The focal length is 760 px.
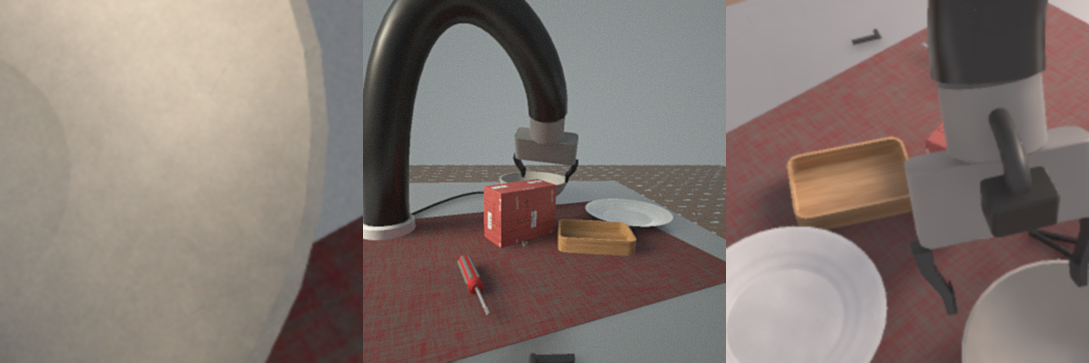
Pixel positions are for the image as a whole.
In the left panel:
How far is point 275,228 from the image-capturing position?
5.89 inches

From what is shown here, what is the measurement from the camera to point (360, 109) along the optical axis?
0.202m

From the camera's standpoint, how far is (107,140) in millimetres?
190

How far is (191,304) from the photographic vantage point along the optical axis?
0.534ft

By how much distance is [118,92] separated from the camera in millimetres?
190

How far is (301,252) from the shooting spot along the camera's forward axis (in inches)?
5.47

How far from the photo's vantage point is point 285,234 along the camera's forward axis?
0.473 ft
